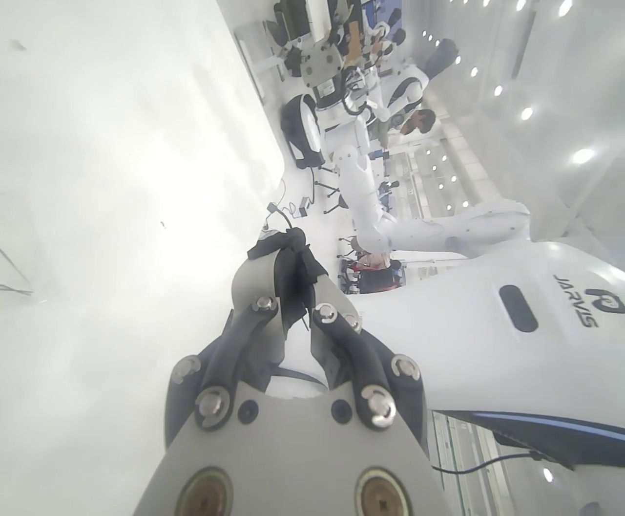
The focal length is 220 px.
Looking through the camera, point (x=171, y=477) is about 4.9 cm away.
Looking through the camera, point (x=276, y=172) is about 71.2 cm away.
Looking through the camera, point (x=77, y=387) is about 23.3 cm away.
Looking through the camera, point (x=62, y=507) is about 21.5 cm away.
Looking through the camera, point (x=450, y=383) is about 31.4 cm away.
